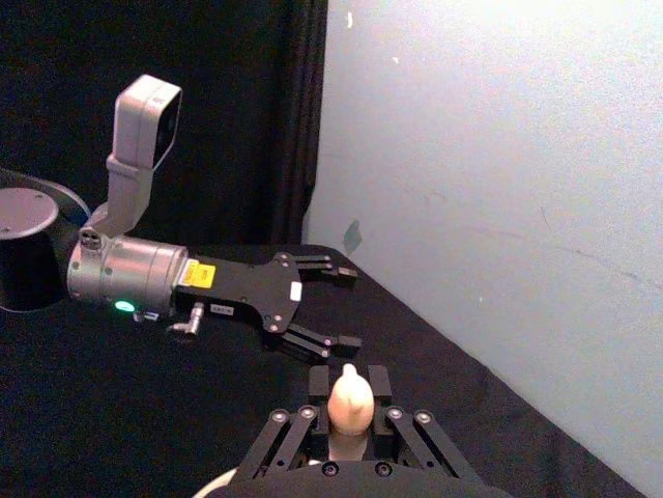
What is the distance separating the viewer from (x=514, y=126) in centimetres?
47.0

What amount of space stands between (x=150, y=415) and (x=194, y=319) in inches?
5.18

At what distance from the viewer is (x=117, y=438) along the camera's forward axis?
0.337 m

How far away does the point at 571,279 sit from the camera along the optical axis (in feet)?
1.365

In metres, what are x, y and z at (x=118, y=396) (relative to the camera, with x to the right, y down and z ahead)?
(-0.198, 0.139, 0.381)

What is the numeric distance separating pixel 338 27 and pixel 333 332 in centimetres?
63.3

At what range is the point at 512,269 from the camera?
480mm

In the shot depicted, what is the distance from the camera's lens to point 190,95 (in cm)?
82.2

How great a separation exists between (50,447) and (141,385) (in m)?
0.090

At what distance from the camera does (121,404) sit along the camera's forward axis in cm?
37.4

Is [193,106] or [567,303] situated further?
[193,106]

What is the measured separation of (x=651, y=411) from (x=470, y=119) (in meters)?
0.369

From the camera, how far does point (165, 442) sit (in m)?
0.339

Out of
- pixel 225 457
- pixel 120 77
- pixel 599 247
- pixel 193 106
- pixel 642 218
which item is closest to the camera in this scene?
pixel 225 457

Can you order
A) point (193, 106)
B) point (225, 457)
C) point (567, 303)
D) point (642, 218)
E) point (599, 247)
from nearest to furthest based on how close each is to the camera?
point (225, 457)
point (642, 218)
point (599, 247)
point (567, 303)
point (193, 106)

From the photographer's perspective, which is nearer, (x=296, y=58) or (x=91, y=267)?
(x=91, y=267)

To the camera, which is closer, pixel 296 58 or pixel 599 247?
pixel 599 247

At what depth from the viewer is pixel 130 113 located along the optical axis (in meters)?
0.216

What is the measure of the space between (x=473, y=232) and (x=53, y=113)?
75.5 centimetres

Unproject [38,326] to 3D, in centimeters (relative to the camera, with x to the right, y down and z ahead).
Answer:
(-33.3, 8.8, 46.4)

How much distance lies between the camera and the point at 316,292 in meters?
0.663

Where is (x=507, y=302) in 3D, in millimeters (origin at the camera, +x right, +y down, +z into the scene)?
(214, 64, 489)

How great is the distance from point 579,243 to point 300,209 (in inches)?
25.98
